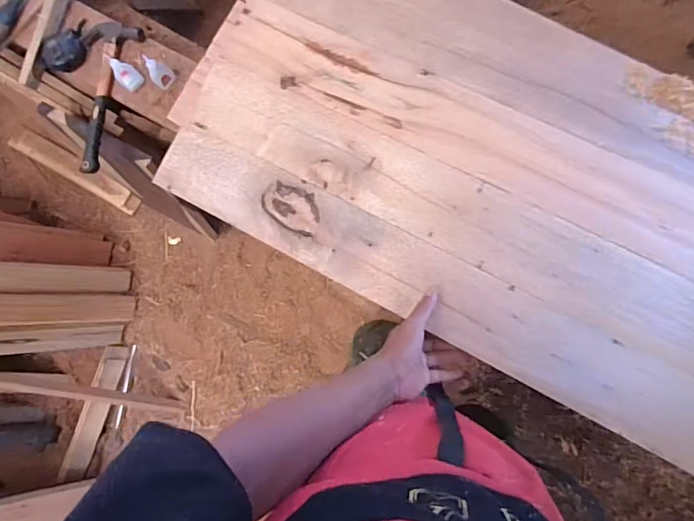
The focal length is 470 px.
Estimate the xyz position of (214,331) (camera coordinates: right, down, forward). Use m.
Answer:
(-0.444, 0.233, 1.584)

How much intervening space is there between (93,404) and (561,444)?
152.1cm

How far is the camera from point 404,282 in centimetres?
65.4

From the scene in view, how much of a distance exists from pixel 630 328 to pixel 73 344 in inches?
63.34

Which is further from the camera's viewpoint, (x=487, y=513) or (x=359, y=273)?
(x=359, y=273)

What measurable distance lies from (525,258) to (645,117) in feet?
0.812

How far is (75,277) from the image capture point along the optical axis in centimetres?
151.2

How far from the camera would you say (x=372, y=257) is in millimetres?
664

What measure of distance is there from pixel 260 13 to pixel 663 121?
0.592 meters

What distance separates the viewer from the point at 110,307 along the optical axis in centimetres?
166.4

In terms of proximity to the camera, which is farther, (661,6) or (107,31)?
(661,6)

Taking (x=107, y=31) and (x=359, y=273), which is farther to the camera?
(x=107, y=31)

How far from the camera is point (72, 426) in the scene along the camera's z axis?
1.707 meters

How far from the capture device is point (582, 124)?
0.639 metres

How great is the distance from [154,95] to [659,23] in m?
1.388

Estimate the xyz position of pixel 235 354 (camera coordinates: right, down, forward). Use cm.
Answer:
(-36.7, 30.3, 156.1)

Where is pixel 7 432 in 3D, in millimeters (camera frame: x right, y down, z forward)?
(-1170, 587, 1642)

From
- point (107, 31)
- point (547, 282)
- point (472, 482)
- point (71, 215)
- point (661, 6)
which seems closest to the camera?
point (472, 482)

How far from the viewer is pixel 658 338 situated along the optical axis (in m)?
0.618

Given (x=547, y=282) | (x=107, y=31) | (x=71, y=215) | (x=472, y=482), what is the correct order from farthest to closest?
(x=71, y=215) → (x=107, y=31) → (x=547, y=282) → (x=472, y=482)

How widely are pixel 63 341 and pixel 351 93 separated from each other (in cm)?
137.9

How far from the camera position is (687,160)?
61.7 cm

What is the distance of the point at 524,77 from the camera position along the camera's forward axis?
652 millimetres
